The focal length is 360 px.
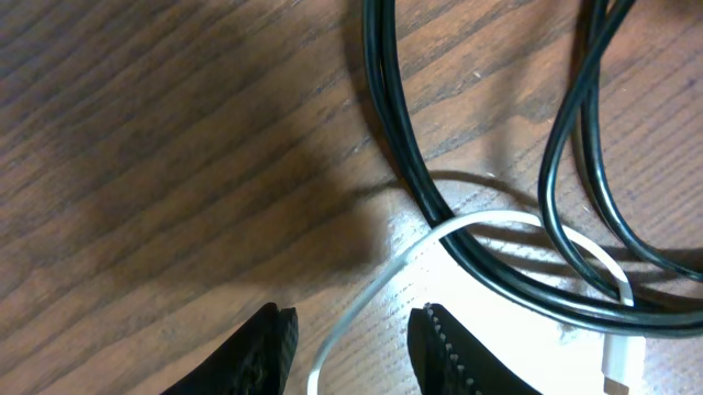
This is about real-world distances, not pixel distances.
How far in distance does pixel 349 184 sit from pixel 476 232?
0.045m

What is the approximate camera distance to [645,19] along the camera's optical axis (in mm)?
108

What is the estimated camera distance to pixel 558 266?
0.406 ft

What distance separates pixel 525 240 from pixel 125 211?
13.1cm

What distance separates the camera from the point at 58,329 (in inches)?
4.68

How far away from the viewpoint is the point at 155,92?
0.105 metres

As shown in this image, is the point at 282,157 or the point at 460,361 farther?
the point at 282,157

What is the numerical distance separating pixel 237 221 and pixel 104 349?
0.066m

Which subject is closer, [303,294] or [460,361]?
[460,361]

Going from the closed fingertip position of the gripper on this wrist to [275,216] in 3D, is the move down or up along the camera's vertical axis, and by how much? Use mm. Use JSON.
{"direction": "up", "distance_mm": 28}

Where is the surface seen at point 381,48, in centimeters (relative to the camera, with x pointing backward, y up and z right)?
(-10.1, 4.3, 0.8)

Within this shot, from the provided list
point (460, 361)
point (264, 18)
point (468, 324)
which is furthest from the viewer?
point (468, 324)

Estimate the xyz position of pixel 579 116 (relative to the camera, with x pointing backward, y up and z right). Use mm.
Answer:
(-113, 26, 72)

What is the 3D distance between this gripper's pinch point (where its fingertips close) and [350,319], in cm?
3.0

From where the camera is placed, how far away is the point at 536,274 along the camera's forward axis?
0.407ft

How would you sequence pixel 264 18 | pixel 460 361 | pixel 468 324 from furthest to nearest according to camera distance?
pixel 468 324, pixel 264 18, pixel 460 361

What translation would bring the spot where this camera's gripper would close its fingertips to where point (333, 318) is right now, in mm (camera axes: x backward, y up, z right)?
(-28, -8, -6)

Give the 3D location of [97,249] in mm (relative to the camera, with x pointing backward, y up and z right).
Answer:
(-114, -17, -83)

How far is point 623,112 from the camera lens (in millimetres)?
114

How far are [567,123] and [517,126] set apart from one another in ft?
0.052

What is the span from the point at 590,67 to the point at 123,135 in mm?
136

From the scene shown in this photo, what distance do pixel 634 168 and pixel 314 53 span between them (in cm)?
11.1

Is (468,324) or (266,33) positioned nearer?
(266,33)

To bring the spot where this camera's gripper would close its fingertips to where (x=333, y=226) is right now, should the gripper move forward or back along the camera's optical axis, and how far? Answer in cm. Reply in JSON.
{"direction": "forward", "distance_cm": 2.1}

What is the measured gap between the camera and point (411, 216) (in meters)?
0.117

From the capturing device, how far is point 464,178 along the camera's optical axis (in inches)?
4.55

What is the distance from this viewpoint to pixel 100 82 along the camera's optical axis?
0.104m
